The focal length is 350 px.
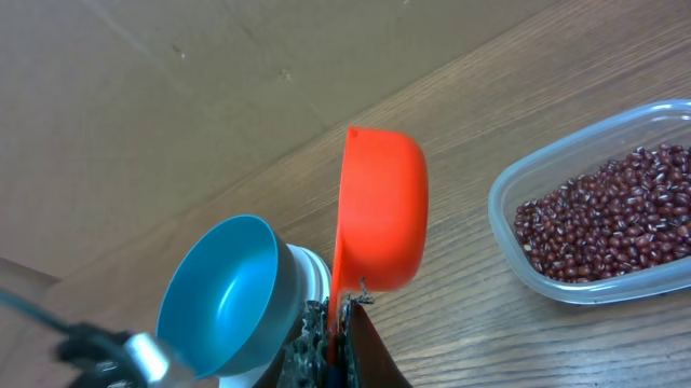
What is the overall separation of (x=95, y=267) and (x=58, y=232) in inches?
4.49

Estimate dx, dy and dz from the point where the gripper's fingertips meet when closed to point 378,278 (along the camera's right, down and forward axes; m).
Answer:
(0.010, -0.011, 0.001)

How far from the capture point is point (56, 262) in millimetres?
808

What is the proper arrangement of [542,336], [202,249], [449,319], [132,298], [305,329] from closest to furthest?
[305,329], [542,336], [449,319], [202,249], [132,298]

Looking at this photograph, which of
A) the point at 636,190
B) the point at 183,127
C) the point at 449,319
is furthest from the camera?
the point at 183,127

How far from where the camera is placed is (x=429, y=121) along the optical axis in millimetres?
465

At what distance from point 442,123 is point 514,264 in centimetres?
25.2

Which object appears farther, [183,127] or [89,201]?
[89,201]

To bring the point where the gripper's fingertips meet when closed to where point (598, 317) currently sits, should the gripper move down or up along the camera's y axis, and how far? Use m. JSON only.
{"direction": "down", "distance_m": 0.058}

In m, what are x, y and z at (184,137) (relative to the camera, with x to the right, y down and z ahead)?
(-0.264, -0.092, 0.582)

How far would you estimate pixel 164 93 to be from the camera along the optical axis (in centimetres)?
52.4

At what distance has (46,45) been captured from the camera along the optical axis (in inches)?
18.33

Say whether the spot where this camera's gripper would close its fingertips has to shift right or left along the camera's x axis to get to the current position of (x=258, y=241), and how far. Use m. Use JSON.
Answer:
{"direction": "left", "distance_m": 0.097}

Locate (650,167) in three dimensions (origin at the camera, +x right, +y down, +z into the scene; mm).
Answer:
(222, -18, 250)

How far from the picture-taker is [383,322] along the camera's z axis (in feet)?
1.131

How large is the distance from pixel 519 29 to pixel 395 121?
20.3 centimetres

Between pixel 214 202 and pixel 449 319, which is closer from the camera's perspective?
pixel 449 319

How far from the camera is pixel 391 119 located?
51.2 centimetres

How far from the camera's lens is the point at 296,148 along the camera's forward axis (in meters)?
0.607

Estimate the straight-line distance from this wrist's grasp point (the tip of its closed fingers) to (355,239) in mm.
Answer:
23

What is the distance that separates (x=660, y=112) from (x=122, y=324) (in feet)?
2.491

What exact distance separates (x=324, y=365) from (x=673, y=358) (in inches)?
11.11

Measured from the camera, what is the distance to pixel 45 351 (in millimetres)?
701

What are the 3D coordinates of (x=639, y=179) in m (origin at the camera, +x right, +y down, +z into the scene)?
(0.212, -0.009, 0.248)

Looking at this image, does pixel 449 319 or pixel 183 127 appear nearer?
pixel 449 319

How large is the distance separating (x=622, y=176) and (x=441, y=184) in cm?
17.1

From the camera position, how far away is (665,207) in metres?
0.230
